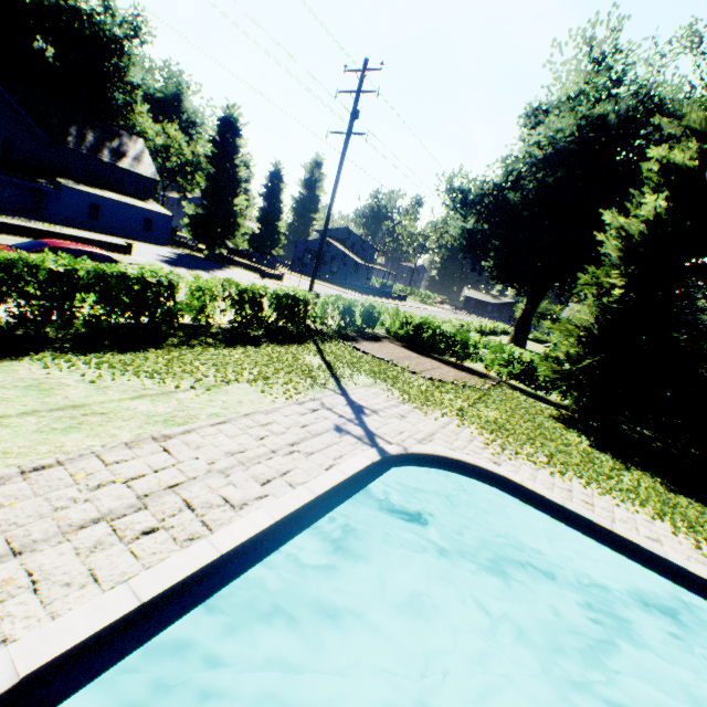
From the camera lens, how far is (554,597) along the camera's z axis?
730 centimetres

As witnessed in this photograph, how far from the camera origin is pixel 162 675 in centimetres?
387

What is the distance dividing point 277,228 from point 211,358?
5399 centimetres

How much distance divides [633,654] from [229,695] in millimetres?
7238

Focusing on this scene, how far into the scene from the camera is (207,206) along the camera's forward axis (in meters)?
38.7

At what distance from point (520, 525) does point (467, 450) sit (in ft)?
6.03

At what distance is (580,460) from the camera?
32.0 ft

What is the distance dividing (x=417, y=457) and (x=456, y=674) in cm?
373

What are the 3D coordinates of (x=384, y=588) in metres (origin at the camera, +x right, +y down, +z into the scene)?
(0.69, 5.12, 7.71)

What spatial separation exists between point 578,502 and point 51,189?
42.8 meters

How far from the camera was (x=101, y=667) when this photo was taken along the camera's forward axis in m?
3.12

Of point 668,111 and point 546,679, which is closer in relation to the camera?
point 546,679

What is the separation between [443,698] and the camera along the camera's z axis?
5.83 meters

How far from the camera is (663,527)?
24.3 ft

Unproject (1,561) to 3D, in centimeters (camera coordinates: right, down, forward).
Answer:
(-322, 190, 323)

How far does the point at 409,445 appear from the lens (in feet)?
25.4

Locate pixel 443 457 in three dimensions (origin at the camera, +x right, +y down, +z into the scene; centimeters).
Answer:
(199, 231, 782)

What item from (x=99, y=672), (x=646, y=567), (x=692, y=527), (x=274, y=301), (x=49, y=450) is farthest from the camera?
(x=274, y=301)

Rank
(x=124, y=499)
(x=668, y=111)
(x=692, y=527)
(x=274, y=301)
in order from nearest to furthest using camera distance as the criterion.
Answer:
1. (x=124, y=499)
2. (x=692, y=527)
3. (x=274, y=301)
4. (x=668, y=111)

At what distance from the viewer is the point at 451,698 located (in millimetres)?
5855

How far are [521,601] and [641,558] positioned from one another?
8.41 ft
